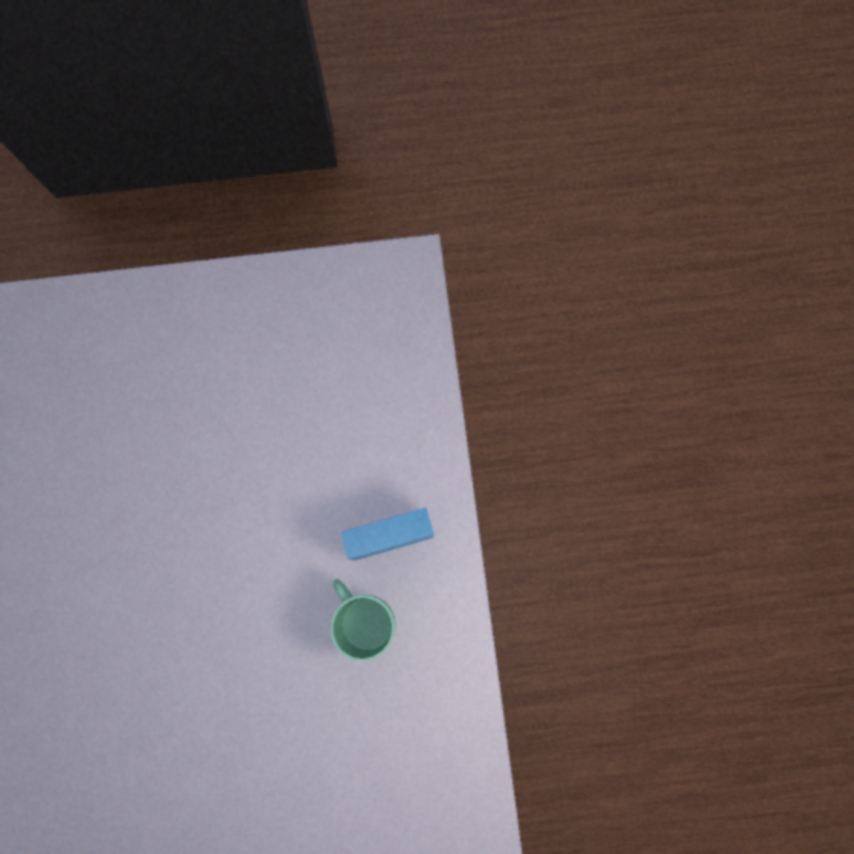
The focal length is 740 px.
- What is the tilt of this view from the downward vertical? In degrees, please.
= 11
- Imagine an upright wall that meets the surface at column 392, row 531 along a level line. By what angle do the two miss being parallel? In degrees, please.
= 90
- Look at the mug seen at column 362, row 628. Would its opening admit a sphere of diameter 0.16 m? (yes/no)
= No
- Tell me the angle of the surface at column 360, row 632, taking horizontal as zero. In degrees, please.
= 0
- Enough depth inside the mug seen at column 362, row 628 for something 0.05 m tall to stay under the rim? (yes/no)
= Yes
